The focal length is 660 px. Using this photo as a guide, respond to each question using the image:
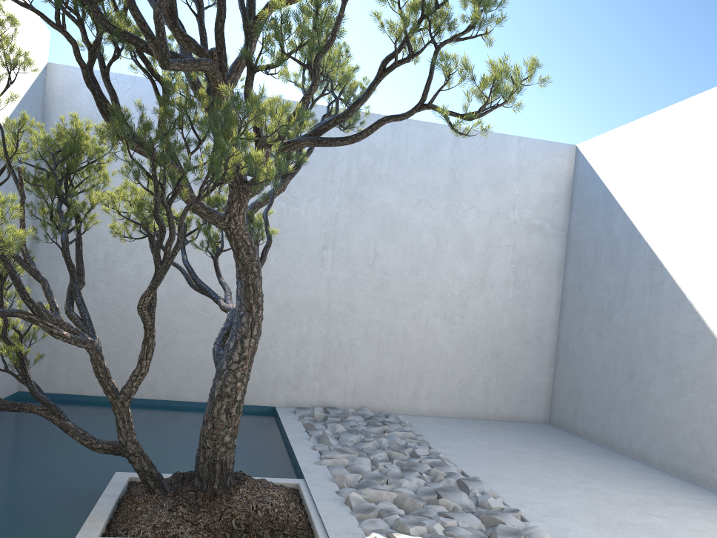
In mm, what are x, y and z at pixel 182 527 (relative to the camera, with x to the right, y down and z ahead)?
(-723, 1062, 2631)

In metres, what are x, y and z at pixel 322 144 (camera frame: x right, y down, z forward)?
(-0.13, -0.45, 2.40)

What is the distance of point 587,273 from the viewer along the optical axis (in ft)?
19.8

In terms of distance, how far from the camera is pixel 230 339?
292 cm

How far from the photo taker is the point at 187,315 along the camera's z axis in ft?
18.8

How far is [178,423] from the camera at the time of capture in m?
4.98

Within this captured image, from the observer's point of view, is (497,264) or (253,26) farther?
(497,264)

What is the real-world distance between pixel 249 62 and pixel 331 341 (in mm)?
3744

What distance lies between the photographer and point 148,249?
18.7 ft

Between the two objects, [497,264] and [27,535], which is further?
[497,264]

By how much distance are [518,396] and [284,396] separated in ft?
7.46

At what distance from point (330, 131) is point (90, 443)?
387 centimetres

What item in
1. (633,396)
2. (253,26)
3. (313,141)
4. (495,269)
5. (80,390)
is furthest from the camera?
(495,269)

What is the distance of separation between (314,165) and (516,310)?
2380mm

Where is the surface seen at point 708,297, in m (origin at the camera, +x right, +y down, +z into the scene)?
(2.40, 0.20, 4.47)

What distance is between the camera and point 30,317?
2477mm

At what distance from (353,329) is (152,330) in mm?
3381

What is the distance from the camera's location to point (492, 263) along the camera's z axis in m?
6.31

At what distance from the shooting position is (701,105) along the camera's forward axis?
4.82 metres

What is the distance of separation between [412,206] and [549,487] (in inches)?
120

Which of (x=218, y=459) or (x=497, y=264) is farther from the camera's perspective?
(x=497, y=264)

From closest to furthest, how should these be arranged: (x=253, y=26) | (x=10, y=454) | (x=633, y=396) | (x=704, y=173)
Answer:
(x=253, y=26), (x=10, y=454), (x=704, y=173), (x=633, y=396)

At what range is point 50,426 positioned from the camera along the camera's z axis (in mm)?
4488
